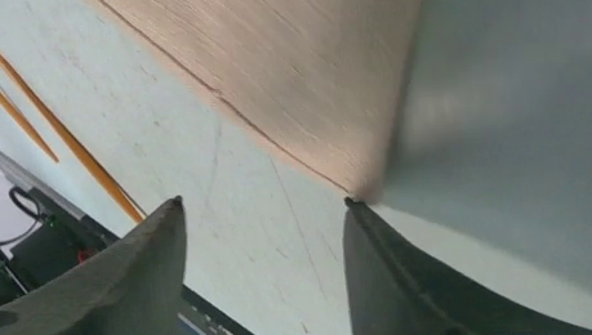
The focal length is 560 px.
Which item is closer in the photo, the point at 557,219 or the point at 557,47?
the point at 557,47

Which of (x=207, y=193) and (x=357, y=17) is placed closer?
(x=357, y=17)

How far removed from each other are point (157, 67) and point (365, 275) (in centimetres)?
11.9

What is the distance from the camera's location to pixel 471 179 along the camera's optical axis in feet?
0.391

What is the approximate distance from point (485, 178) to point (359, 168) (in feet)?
0.124

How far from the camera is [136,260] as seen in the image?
0.320 ft

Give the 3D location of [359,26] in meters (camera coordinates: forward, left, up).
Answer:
(0.112, -0.013, 0.029)

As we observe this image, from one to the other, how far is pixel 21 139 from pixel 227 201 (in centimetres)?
36.4

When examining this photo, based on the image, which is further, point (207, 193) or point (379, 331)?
point (207, 193)

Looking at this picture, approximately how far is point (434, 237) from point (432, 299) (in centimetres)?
6.3

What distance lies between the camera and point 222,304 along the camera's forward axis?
361mm

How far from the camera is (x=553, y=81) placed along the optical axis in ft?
0.296

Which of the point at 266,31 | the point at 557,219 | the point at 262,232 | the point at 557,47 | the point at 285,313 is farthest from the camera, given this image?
the point at 285,313

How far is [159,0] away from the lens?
16.1 centimetres

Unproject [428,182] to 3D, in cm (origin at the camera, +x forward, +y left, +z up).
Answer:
(13.0, -3.1, -0.3)

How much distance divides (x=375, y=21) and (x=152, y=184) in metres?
0.217

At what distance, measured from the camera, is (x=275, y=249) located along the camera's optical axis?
0.230 metres

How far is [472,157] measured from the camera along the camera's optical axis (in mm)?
115

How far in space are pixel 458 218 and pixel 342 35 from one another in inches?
2.01

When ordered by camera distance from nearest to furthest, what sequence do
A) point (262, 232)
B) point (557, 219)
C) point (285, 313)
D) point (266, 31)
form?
point (557, 219) → point (266, 31) → point (262, 232) → point (285, 313)

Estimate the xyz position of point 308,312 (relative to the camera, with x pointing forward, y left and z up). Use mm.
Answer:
(250, -5, -64)

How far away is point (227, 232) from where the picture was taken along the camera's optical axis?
260mm

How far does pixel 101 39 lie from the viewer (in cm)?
22.1
